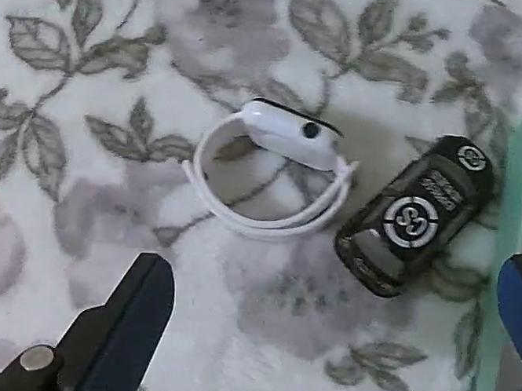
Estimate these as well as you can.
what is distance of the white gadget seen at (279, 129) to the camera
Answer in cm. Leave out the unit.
17.1
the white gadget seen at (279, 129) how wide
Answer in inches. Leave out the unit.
2.2
